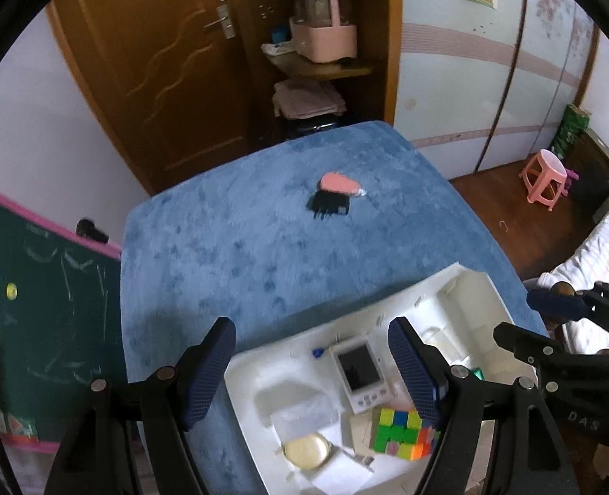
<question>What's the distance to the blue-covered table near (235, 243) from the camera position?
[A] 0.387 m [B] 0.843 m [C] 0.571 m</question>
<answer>A</answer>
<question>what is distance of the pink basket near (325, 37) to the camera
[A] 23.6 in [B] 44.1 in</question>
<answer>A</answer>
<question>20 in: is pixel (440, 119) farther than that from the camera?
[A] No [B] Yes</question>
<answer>B</answer>
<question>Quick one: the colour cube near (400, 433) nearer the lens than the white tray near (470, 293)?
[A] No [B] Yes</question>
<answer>B</answer>
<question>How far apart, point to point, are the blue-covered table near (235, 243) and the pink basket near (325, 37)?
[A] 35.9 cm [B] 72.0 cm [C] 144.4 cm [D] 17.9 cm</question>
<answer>B</answer>
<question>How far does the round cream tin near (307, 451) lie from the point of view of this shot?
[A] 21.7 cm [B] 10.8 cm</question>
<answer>A</answer>
